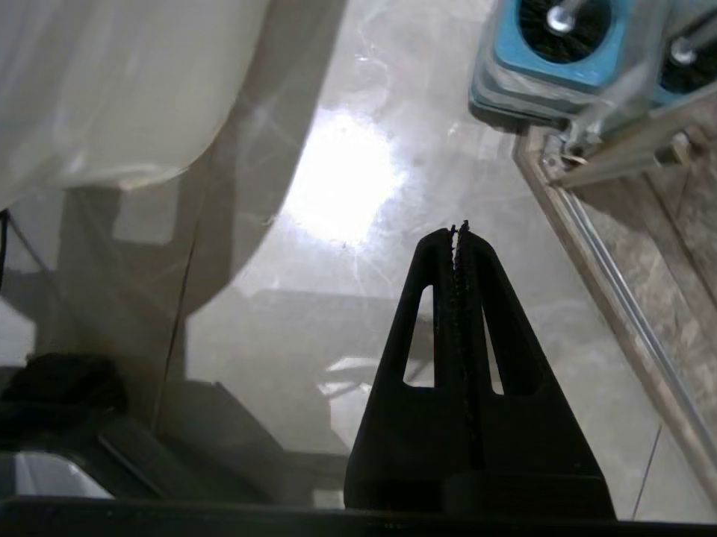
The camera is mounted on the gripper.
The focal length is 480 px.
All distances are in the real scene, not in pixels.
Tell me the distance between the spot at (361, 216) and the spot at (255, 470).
33.7 centimeters.
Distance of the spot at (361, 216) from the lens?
56.9 centimeters.
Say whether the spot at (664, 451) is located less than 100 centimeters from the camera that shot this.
Yes.
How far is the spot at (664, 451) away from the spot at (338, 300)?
44.7 centimeters.
